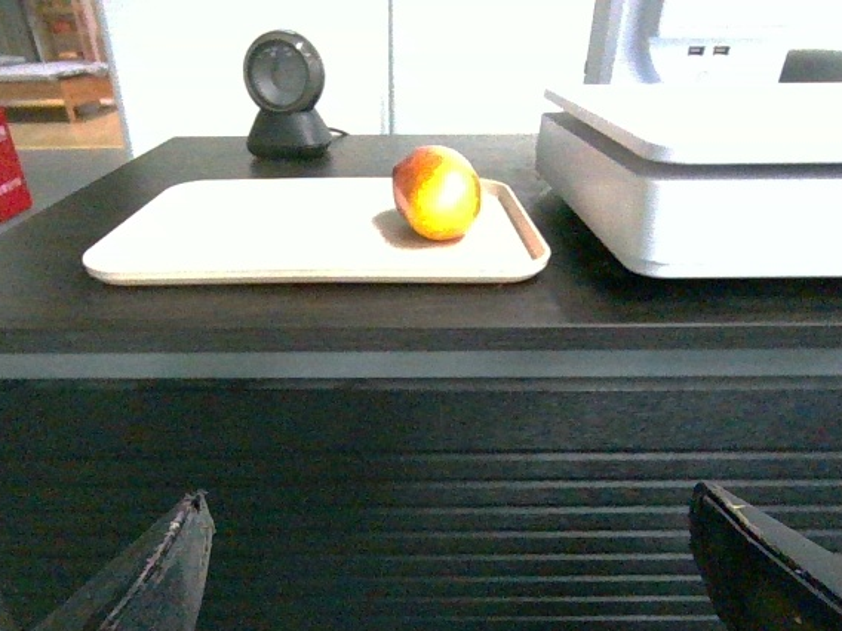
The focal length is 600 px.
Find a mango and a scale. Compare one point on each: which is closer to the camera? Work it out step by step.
Mango: at (438, 191), depth ≈ 40.6 cm
Scale: at (704, 215), depth ≈ 31.6 cm
Depths: 31.6 < 40.6
Closer to the camera: scale
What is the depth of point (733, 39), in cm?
56.9
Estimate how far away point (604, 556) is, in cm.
39.6
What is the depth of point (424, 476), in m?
0.363
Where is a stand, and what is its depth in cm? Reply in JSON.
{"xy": [286, 94], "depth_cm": 67.5}
